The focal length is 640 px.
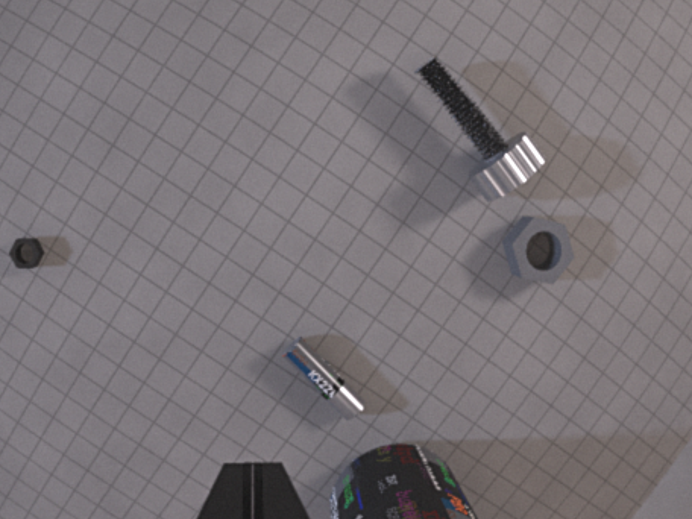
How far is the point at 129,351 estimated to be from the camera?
1.088 feet

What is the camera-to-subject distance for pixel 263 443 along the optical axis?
0.344m

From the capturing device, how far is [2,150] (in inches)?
12.35

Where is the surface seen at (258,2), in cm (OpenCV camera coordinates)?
(-4.2, -13.6, 31.9)

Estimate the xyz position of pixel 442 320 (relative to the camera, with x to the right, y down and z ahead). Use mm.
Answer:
(52, 33, 345)

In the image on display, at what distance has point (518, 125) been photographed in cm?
33.9

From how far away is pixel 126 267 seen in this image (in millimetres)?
327

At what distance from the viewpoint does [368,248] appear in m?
0.338

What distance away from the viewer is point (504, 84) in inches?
13.22

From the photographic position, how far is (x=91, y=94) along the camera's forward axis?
316 mm
